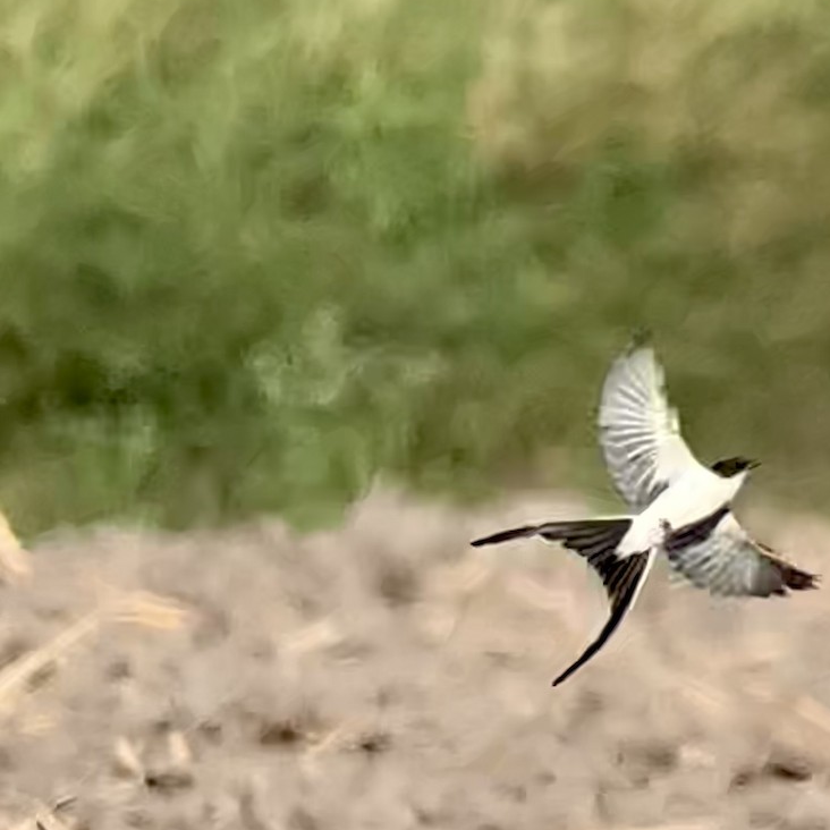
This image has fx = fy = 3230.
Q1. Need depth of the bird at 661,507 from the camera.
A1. Roughly 226 cm.

